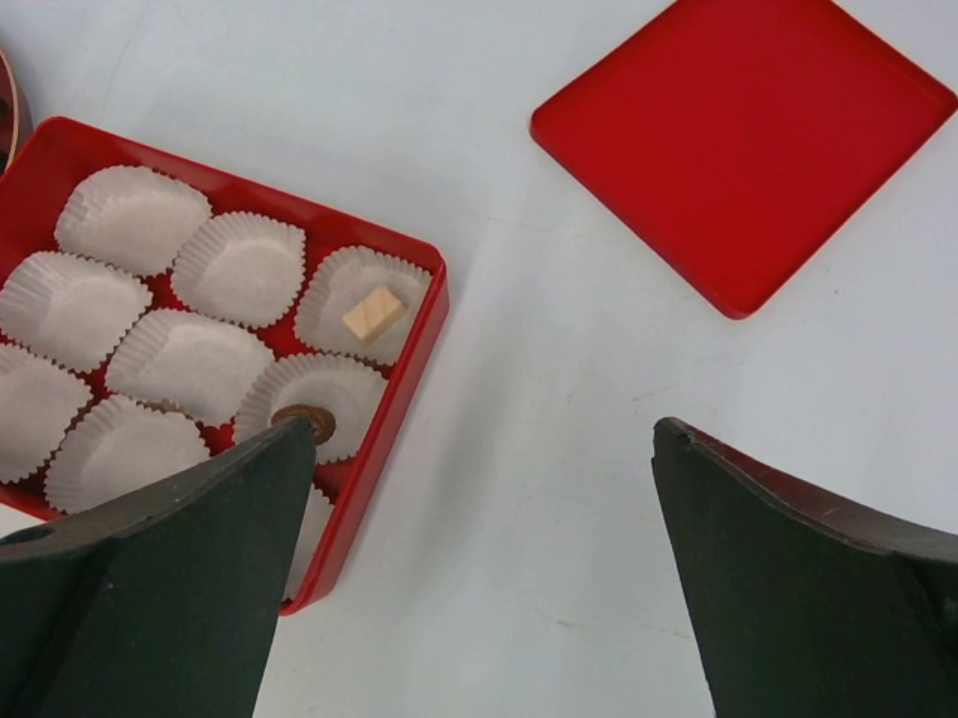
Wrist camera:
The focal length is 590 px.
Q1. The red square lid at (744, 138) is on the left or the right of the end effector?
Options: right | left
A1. right

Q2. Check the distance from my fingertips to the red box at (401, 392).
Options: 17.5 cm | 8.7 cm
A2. 17.5 cm

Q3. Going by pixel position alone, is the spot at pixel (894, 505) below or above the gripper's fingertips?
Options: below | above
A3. below

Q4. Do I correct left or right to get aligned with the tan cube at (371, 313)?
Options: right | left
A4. left

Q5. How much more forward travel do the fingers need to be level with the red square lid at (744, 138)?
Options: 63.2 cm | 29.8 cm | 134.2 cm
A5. 29.8 cm

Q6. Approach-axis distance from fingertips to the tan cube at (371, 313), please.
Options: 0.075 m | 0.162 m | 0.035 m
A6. 0.162 m

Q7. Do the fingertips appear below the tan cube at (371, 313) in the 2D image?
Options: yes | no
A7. yes

